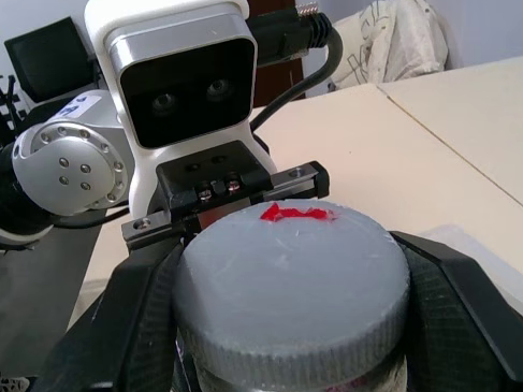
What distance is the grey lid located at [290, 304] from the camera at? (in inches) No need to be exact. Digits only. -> 3
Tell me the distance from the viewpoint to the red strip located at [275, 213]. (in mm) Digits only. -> 97
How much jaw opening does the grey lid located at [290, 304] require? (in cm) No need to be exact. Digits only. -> 4
